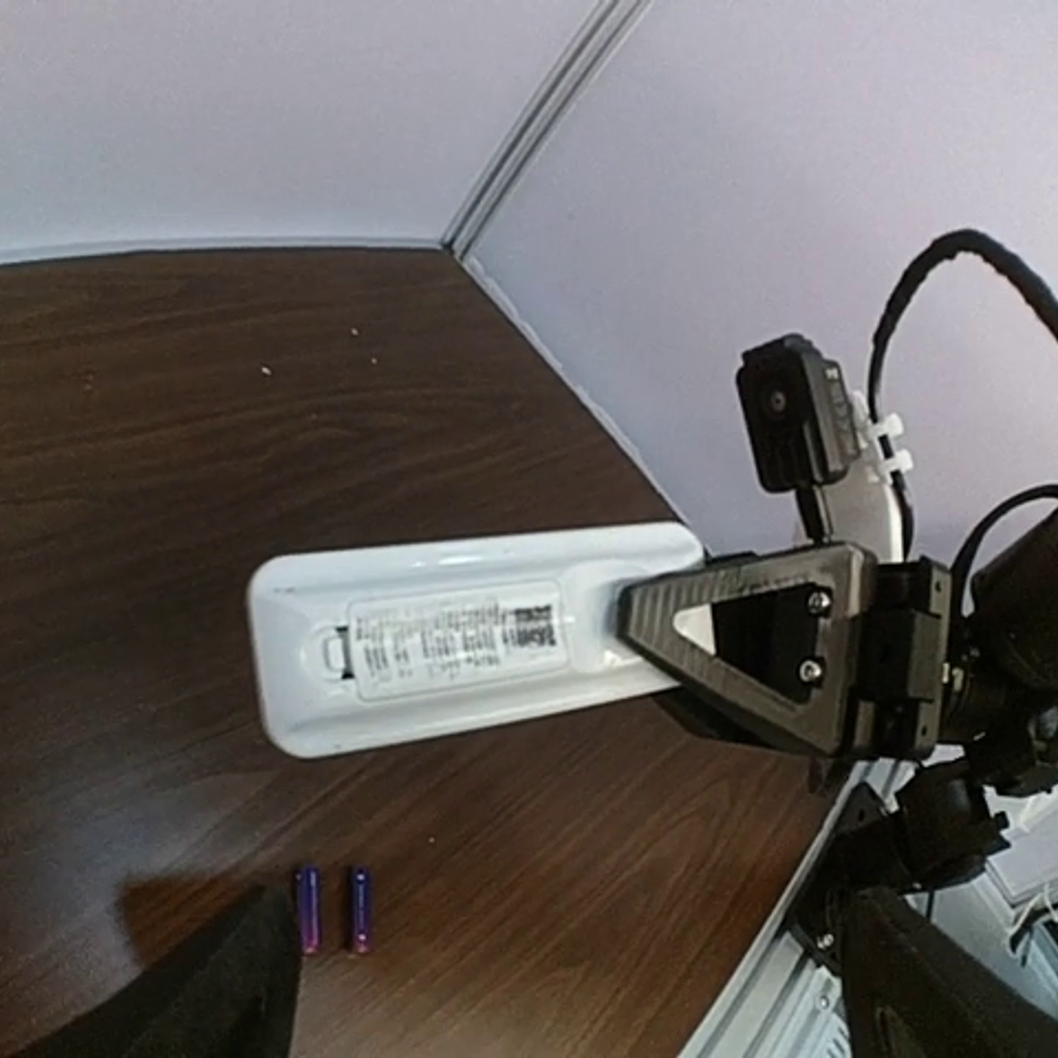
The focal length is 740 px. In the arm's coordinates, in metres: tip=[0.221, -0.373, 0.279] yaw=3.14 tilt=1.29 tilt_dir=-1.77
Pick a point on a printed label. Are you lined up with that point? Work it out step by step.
Printed label: pixel (419, 644)
Where the gripper would land if it went straight down: (232, 1048)
Gap right in the image ≈ -0.012 m, after correcting for the viewing angle (in raw pixels, the point is right of the landing spot)
Gap up in the image ≈ 0.079 m
Image right, in the arm's axes = (cos(yaw), sin(yaw)) = (cos(3.14), sin(3.14)) = (-1.000, 0.002)
Image up, in the arm's axes = (-sin(yaw), cos(yaw)) = (-0.002, -1.000)
Move = gap right × image right + gap up × image up = -0.012 × (-1.000, 0.002) + 0.079 × (-0.002, -1.000) = (0.012, -0.079) m
Target = tip + move = (0.221, -0.373) + (0.012, -0.079) = (0.233, -0.452) m
Distance to move = √(0.012² + (-0.079)²) = 0.080 m
Lined up (within 0.02 m)? 0.080 ≥ 0.02, so no
